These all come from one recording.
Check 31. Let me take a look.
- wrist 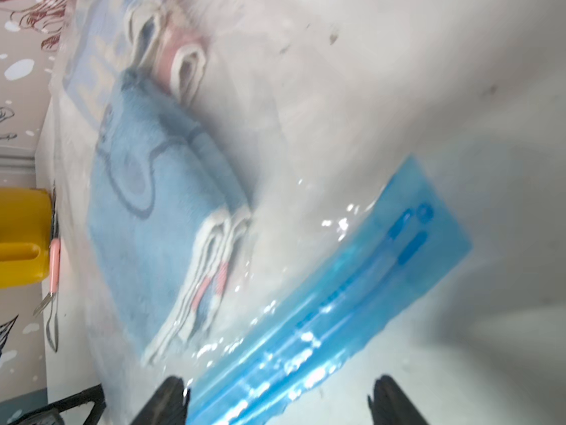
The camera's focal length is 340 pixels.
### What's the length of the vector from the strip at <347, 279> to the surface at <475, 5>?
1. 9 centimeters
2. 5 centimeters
1.

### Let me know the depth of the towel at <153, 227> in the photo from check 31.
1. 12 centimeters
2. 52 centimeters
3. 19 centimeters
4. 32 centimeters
3.

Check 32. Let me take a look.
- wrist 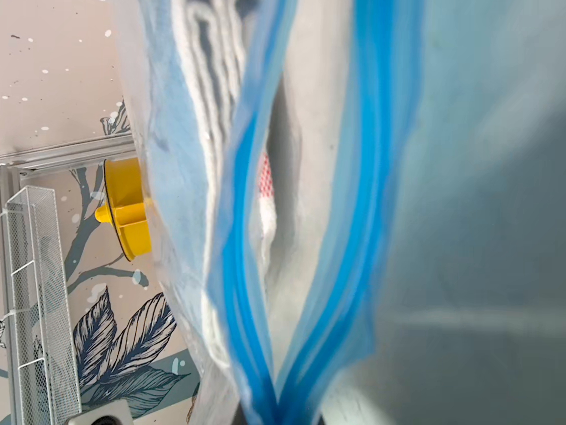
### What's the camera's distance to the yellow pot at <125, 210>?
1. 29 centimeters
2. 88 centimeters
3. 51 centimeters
3.

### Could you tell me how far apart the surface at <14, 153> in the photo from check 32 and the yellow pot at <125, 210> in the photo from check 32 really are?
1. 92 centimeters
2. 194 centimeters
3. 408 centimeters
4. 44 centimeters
4.

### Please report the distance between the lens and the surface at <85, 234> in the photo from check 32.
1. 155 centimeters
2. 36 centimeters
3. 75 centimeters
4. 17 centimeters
3.

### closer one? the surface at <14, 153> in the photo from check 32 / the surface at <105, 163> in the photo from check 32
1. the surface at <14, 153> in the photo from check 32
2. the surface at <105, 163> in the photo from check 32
2.

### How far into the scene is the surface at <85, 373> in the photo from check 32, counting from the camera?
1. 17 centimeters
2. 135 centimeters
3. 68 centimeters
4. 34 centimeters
3.

